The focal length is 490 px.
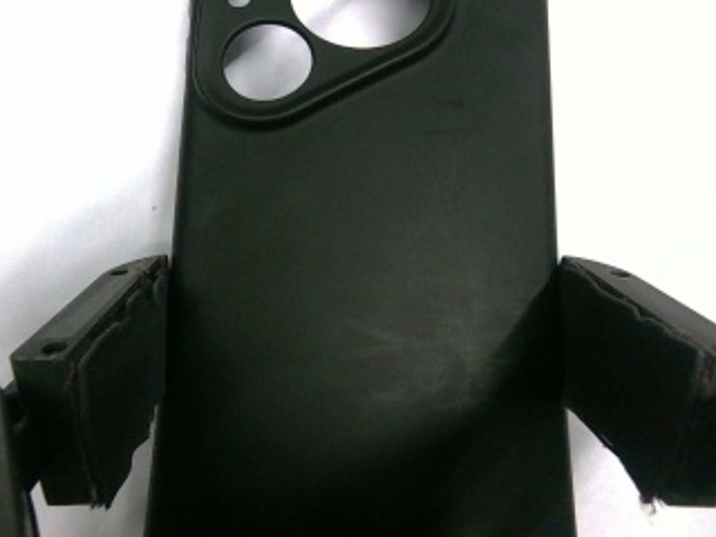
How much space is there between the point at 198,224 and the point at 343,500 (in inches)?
2.25

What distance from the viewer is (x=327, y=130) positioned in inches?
3.75

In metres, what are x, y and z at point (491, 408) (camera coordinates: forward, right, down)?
(0.090, 0.024, 0.025)

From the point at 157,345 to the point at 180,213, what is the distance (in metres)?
0.03

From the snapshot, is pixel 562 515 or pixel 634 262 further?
pixel 634 262

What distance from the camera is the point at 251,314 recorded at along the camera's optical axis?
0.09 m

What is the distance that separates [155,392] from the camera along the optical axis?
0.08 metres

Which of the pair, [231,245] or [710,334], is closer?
[710,334]

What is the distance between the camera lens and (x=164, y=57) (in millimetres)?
106

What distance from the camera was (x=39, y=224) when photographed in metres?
0.10

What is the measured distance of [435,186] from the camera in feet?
0.31

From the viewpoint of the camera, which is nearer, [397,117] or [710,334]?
[710,334]

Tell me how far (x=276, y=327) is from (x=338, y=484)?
0.03 metres

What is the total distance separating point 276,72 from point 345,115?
0.02 m

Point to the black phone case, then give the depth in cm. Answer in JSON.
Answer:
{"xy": [368, 278], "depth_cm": 9.2}

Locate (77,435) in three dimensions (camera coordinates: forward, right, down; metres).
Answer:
(0.060, -0.037, 0.022)

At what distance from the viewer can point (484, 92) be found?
0.323ft

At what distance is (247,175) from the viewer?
0.09 m
